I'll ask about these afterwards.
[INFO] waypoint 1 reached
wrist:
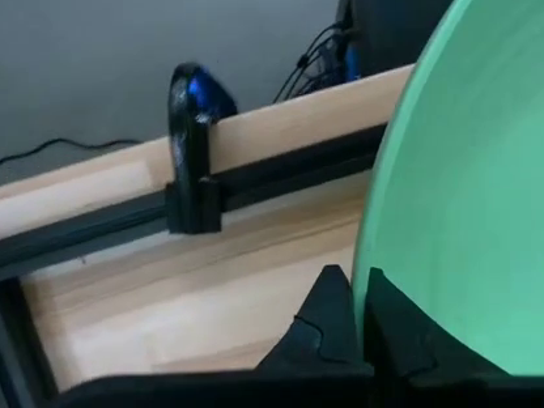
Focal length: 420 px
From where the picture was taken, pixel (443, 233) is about 0.131 m away.
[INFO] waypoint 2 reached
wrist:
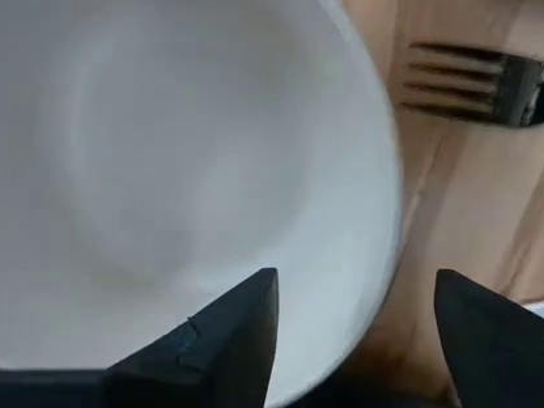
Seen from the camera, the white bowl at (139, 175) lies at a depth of 0.196 m.
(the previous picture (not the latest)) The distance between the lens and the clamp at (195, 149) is 0.199 m.
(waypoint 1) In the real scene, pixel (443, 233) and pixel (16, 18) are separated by 0.803 m, point to point.
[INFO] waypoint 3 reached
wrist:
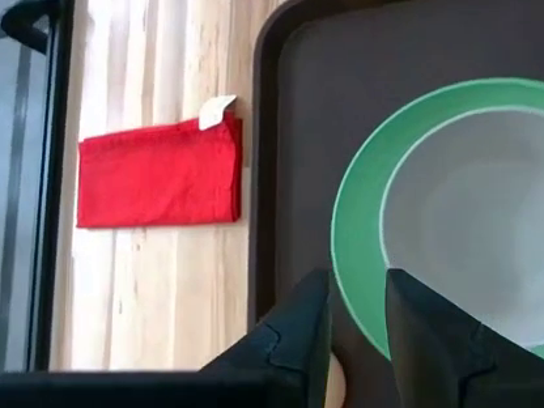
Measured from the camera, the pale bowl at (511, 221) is 0.331 m away.
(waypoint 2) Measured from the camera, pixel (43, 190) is 0.190 m away.
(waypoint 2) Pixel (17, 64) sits 0.169 m from the camera.
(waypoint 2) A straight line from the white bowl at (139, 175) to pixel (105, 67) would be 0.046 m long.
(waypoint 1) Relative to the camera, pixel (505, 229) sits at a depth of 0.137 m.
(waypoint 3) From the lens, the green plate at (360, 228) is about 0.373 m away.
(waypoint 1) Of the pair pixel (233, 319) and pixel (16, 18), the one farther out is pixel (16, 18).
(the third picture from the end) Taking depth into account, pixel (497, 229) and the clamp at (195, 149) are 0.132 m apart.
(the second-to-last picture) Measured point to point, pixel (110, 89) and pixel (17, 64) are 0.032 m apart.
